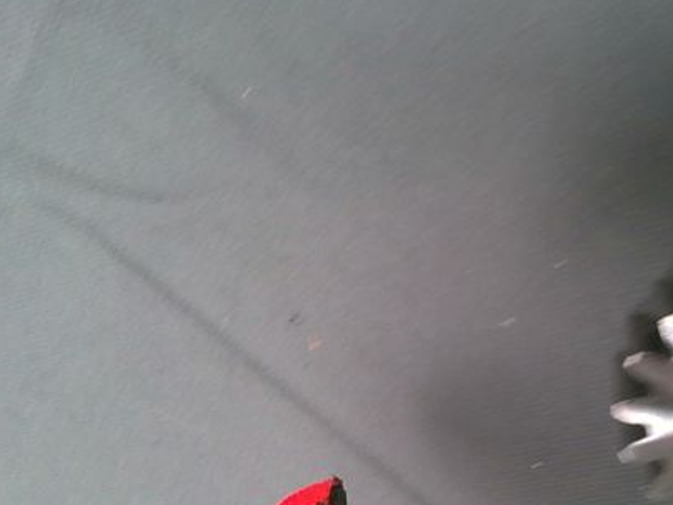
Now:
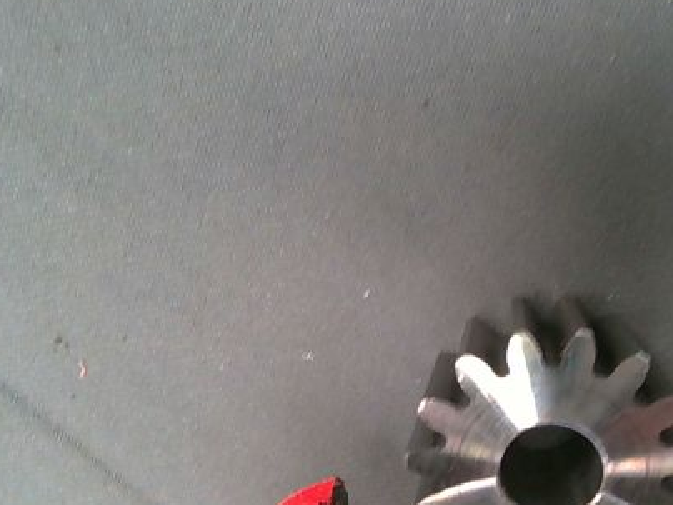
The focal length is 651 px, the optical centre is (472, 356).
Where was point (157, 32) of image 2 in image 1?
[373, 46]
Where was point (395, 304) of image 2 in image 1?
[586, 271]
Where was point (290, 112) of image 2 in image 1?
[490, 105]
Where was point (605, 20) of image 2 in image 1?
out of view
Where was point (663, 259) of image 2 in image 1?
out of view
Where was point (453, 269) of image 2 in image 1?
[640, 236]
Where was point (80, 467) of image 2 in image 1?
[311, 426]
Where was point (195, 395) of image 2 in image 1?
[408, 361]
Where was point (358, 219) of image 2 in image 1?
[552, 196]
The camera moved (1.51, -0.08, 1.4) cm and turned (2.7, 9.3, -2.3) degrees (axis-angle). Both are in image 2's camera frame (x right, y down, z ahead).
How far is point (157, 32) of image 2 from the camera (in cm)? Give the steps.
In image 1: (373, 46)
Lens distortion: small
Without the rotation = (373, 46) rotated by (-2.7, -9.3, 2.3) degrees = (277, 66)
Shift in x = 277 - 157 = 120 px
Pixels from centre = 277 - 472 = -195 px
Depth = (focal length * move right - pixels from centre * move ahead) / shift = (651 * 1.51 - (-195) * 1.4) / 120 = (983.01 - (-273)) / 120 = 1256.01 / 120 = 10.5 cm
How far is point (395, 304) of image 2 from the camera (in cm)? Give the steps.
In image 1: (586, 271)
Lens distortion: small
Without the rotation = (586, 271) rotated by (-2.7, -9.3, 2.3) degrees = (482, 306)
Shift in x = 482 - 395 = 87 px
Pixels from centre = 482 - 472 = 10 px
Depth = (focal length * move right - pixels from centre * move ahead) / shift = (651 * 1.51 - 10 * 1.4) / 87 = (983.01 - 14) / 87 = 969.01 / 87 = 11.1 cm
